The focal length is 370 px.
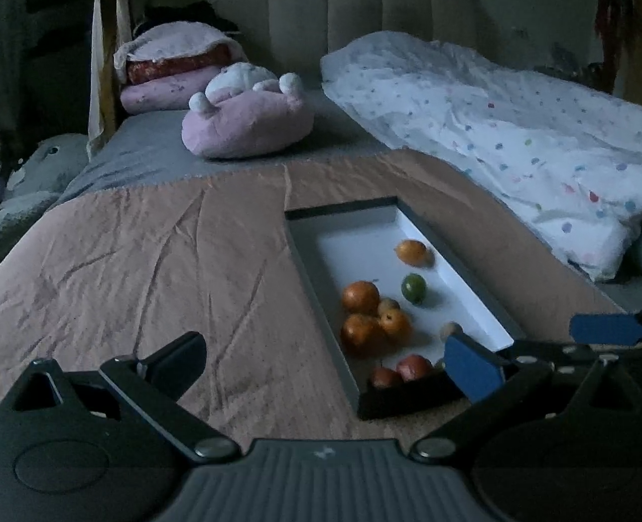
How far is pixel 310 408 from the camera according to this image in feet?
1.02

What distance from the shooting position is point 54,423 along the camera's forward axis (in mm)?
56

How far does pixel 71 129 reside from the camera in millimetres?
1469

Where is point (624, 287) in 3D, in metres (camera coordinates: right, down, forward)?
(0.454, 0.044, 0.426)

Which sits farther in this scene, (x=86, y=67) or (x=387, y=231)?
(x=86, y=67)

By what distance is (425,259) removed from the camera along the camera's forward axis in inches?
18.97

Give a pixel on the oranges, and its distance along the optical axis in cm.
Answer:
(360, 296), 38.9 cm

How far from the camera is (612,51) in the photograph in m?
1.54

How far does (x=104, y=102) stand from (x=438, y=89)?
47.54 inches

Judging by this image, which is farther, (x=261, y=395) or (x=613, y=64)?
(x=613, y=64)

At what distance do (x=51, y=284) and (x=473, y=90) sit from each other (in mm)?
1046

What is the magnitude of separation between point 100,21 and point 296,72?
3.463ft

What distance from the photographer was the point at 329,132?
0.93m

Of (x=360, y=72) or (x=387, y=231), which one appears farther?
(x=360, y=72)

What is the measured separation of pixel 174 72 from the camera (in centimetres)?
117.1

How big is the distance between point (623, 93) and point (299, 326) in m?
2.68

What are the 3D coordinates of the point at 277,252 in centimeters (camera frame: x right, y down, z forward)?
(-5.8, -1.1, 50.1)

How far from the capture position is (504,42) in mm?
1988
